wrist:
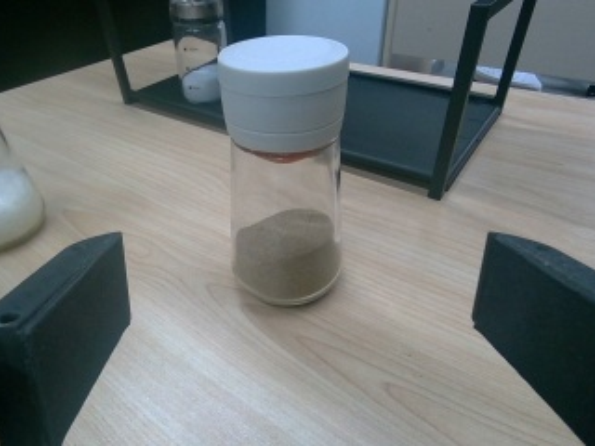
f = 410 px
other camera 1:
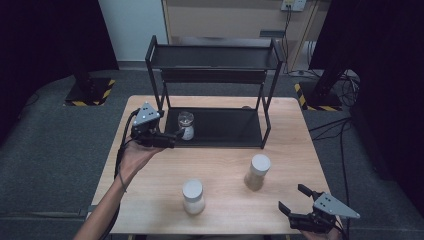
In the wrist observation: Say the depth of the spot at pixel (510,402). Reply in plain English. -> I'd estimate 0.206 m.
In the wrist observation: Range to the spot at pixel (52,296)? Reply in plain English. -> Roughly 0.064 m.
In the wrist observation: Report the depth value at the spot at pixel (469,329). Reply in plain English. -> It's about 0.242 m away.
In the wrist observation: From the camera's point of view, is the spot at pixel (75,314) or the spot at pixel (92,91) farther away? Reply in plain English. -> The spot at pixel (92,91) is the farther one.
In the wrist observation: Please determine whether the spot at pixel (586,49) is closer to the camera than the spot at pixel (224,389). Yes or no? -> No.
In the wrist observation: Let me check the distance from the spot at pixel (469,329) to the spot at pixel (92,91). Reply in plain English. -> Estimated: 0.598 m.
